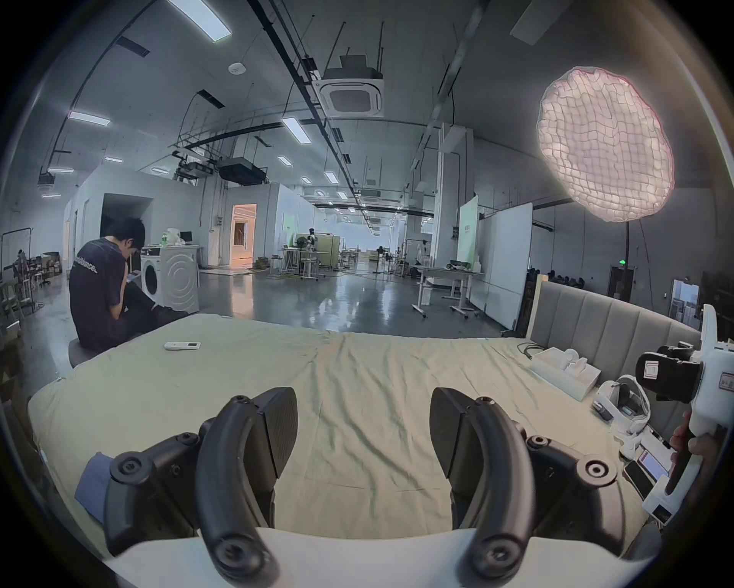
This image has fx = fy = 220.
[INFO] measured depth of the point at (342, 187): 7.241 metres
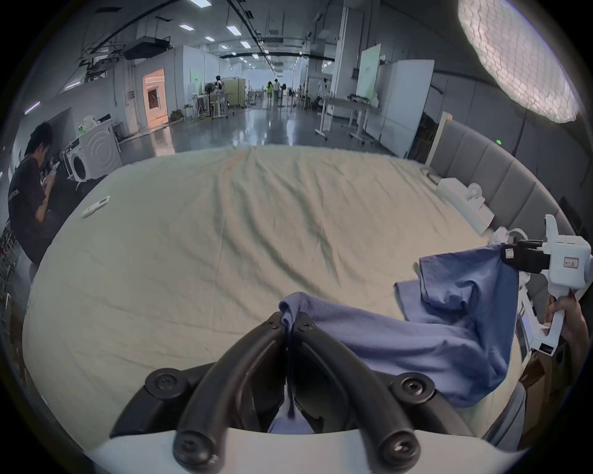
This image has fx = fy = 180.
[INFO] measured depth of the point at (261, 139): 2.502 metres
